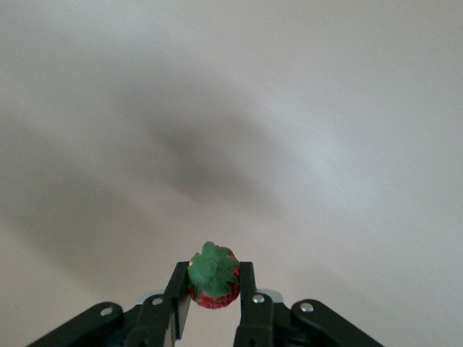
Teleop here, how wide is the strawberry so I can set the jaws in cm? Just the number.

2.5

